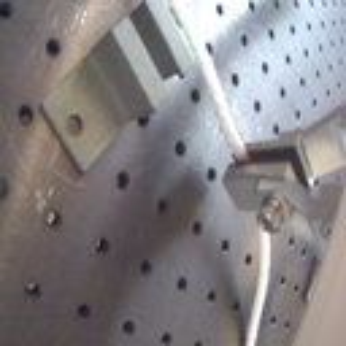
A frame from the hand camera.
What's the range from the camera to the point at (244,198), in cm? Number only. Answer: 12.8
Checking: how far is the grey clip at (117,90) from my camera right now, in cm? Number only. Answer: 11.5
Which one is less deep in the scene, the point at (139,239) or the point at (312,101)? Answer: point at (139,239)
I'd like the distance from the camera to the point at (114,236). Report lengths in cm. Number only. Answer: 12.6
What's the camera depth reading for the point at (106,312), in cm? Number only. Answer: 12.3
Is the point at (239,204) at a shallower depth than the point at (306,250)? Answer: yes
The grey clip at (117,90) is how far from the point at (106,312), in cm? Number only. Answer: 7.5
